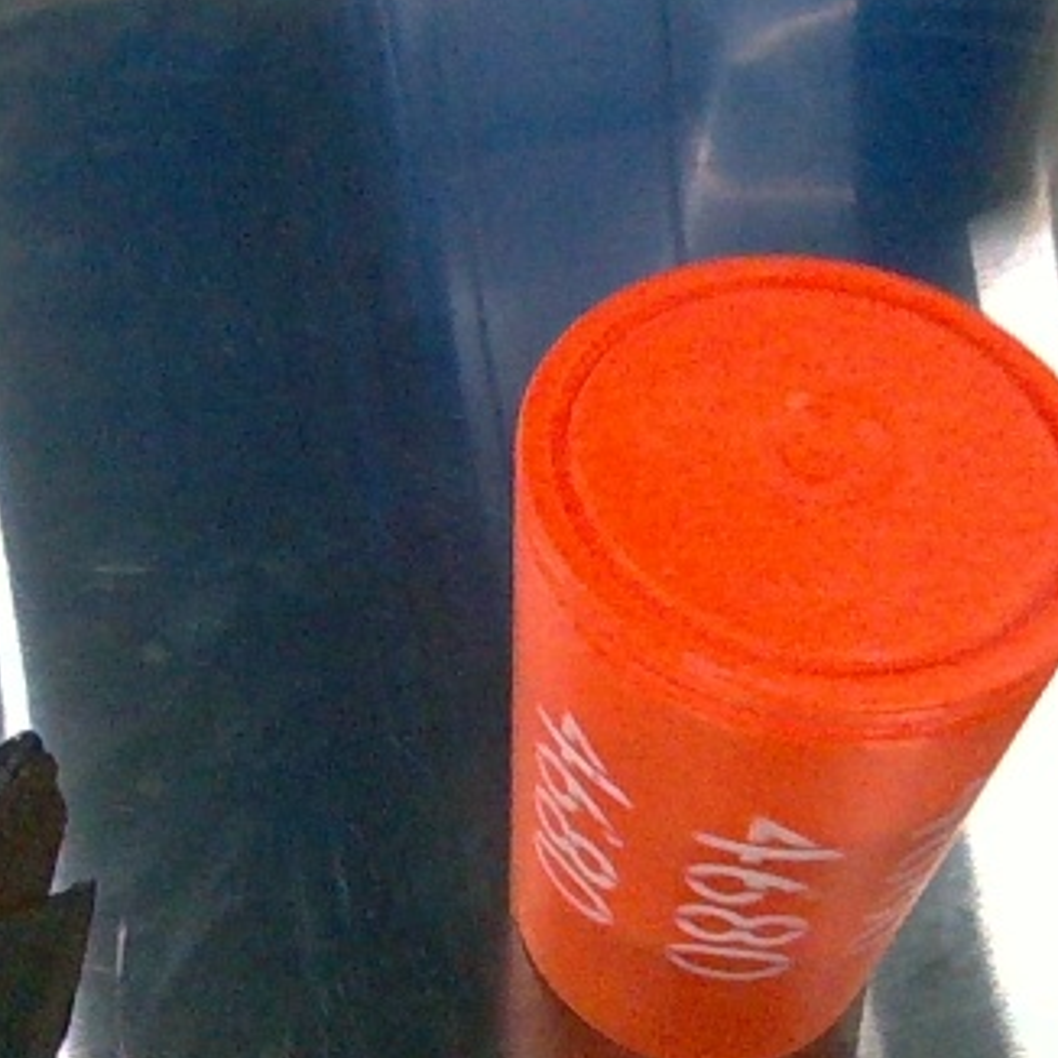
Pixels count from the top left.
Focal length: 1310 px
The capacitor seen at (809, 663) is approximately 4.4 cm in width.
